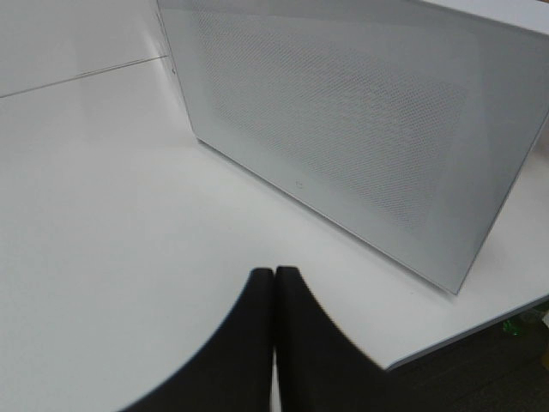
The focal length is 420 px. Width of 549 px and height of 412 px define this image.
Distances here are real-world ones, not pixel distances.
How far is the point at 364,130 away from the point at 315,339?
0.253 meters

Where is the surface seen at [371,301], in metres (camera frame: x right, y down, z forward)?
(0.088, 0.103, 0.382)

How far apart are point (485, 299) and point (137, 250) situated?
0.334m

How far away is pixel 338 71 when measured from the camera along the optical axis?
299mm

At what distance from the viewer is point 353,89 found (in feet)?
0.981

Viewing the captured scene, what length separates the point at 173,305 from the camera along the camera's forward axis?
0.393 m

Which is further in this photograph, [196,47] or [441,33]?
[196,47]

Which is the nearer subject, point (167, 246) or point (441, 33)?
point (441, 33)

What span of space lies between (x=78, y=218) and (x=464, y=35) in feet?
1.380

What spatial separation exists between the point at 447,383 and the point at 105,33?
111.3 cm

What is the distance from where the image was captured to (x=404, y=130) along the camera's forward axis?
0.288 metres

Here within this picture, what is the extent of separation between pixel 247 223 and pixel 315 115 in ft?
0.513

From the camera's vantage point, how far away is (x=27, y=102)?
635mm

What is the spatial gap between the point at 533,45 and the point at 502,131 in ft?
0.171

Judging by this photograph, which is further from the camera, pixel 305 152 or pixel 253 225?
pixel 253 225

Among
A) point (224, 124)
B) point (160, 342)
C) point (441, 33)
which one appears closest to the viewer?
point (441, 33)

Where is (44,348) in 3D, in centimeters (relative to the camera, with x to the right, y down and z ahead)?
(-20.0, 14.1, 37.4)

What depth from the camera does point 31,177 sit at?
1.726 feet

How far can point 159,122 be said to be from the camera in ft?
1.904

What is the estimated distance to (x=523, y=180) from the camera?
46.3 cm

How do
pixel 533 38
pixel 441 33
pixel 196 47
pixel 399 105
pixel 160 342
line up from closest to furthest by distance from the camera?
1. pixel 533 38
2. pixel 441 33
3. pixel 399 105
4. pixel 160 342
5. pixel 196 47

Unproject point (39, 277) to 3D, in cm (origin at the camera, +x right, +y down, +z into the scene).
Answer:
(-23.3, 9.0, 42.5)

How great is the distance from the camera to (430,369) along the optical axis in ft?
3.501
